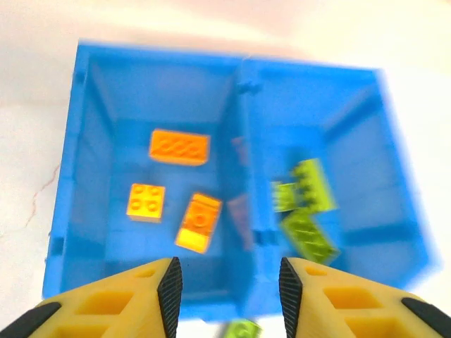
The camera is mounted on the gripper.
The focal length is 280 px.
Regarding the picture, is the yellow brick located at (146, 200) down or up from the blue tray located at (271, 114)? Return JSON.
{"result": "down"}
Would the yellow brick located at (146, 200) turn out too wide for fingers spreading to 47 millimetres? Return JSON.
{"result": false}
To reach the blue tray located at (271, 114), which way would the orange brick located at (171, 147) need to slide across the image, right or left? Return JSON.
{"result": "right"}
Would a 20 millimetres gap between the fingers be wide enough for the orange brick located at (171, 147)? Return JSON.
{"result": false}
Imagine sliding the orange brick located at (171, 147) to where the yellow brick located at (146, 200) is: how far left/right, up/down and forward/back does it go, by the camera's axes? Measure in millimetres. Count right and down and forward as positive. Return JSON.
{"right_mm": -18, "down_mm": 56, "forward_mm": -40}
